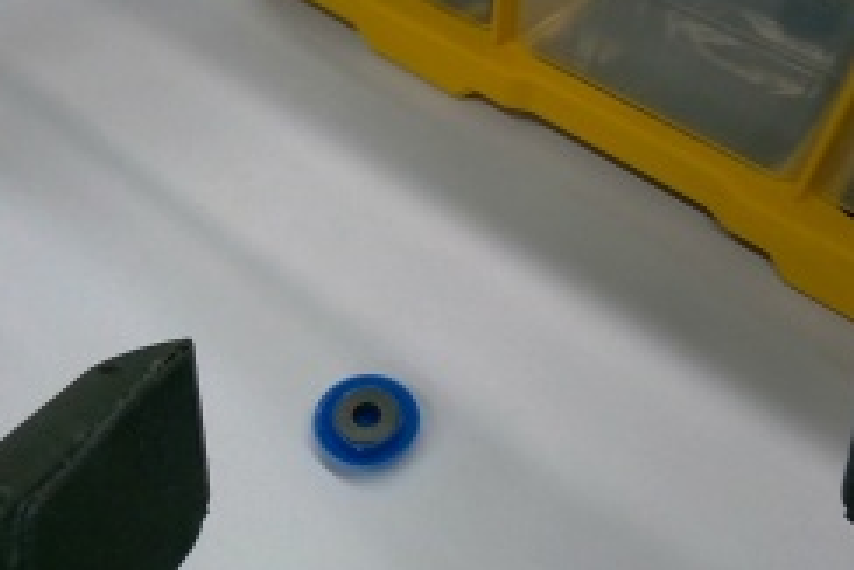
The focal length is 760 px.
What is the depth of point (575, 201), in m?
0.27
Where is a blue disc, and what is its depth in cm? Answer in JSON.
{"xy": [365, 421], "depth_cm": 20.7}
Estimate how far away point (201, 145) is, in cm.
28.1
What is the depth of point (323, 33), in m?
0.32
